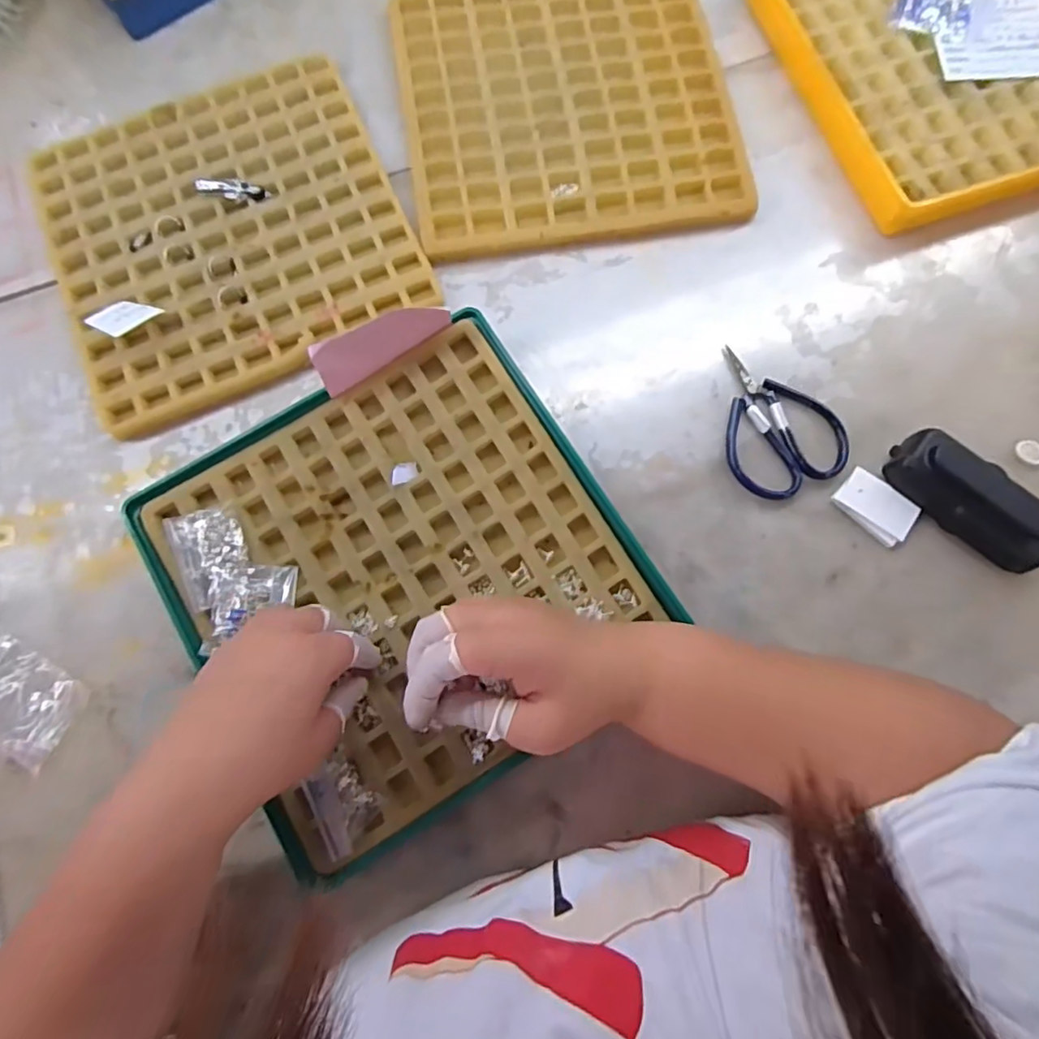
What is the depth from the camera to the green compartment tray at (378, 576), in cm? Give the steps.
Edge pixels: (269, 822), (668, 582)
Real span parallel to the image plane: about 30.1 cm
Span in pixels = sqrt((668 - 269)^2 + (822 - 582)^2) = 466 px
Focal length: about 590 px
Depth = focal length * real span / span in pixels = 590 * 30.1 / 466 = 38.1 cm
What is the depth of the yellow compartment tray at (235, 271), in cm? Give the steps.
Edge pixels: (66, 307), (389, 179)
Real span parallel to the image plane: about 26.9 cm
Span in pixels = sqrt((389 - 66)^2 + (307 - 179)^2) = 347 px
Depth = focal length * real span / span in pixels = 590 * 26.9 / 347 = 45.7 cm
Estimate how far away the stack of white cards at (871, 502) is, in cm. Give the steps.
Edge pixels: (844, 481), (909, 533)
Real span parallel to the image plane: about 5.7 cm
Span in pixels = sqrt((909 - 844)^2 + (533 - 481)^2) = 83 px
Depth = focal length * real span / span in pixels = 590 * 5.7 / 83 = 40.5 cm
